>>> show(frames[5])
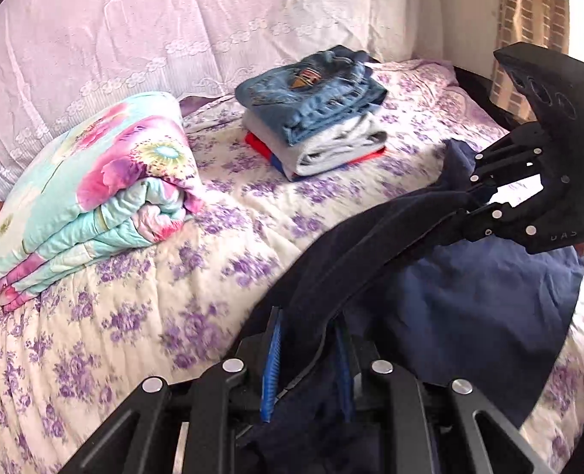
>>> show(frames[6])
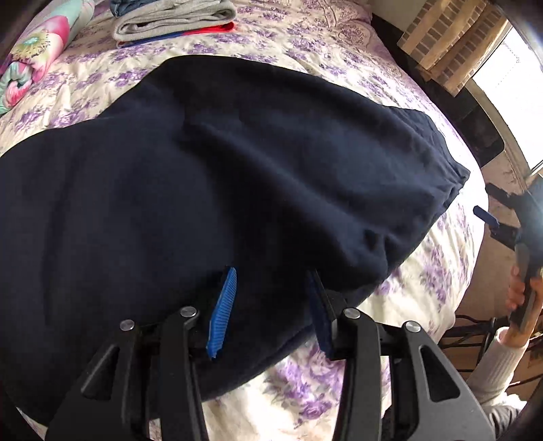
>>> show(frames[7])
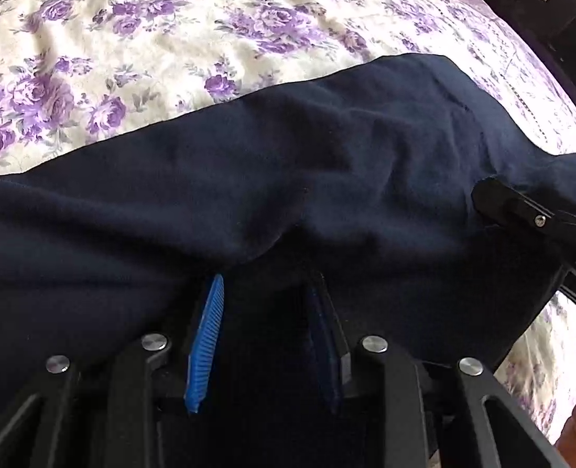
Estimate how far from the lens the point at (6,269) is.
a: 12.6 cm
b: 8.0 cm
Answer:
b
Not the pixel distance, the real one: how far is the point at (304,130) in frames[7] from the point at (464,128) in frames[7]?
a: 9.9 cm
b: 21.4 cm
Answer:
a
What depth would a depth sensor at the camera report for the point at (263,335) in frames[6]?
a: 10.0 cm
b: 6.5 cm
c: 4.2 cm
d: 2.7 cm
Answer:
a
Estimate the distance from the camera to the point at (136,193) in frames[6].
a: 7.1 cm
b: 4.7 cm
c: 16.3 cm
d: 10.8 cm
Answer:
d
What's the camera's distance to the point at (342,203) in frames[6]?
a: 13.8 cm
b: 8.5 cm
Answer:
a
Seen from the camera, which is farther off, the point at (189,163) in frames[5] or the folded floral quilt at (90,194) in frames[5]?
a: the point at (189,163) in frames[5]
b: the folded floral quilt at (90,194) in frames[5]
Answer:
a
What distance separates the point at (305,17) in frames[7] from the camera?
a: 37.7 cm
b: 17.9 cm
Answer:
b
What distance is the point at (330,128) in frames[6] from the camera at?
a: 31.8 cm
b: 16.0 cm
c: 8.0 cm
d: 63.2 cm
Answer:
b
